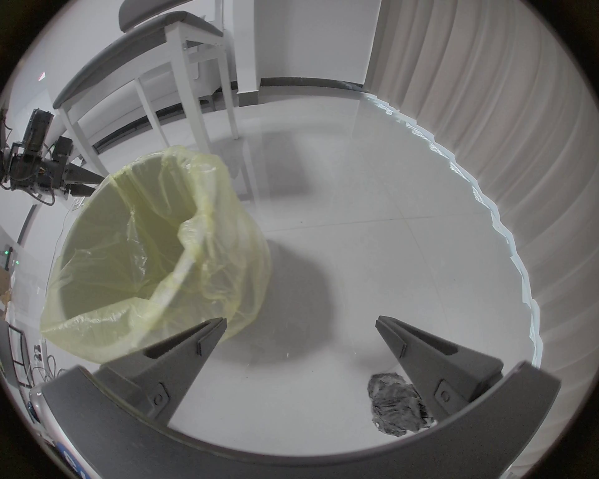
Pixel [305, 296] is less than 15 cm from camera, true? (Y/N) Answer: N
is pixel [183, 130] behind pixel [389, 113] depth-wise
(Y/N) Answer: N
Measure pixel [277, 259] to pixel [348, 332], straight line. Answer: About 20.7 cm
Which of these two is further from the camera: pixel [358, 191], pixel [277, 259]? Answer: Pixel [358, 191]
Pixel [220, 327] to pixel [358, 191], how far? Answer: About 49.2 cm
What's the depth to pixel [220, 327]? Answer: About 8.3 cm
